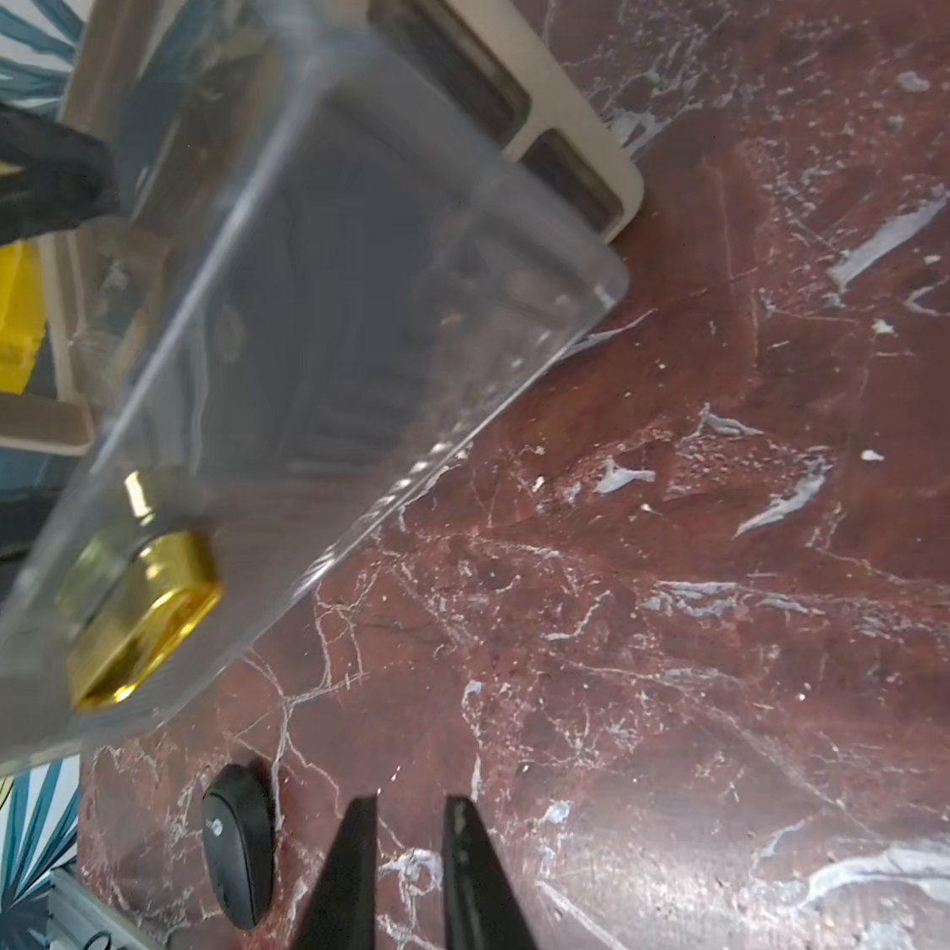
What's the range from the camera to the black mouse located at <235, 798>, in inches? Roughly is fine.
15
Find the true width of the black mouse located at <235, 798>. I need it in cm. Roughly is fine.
5
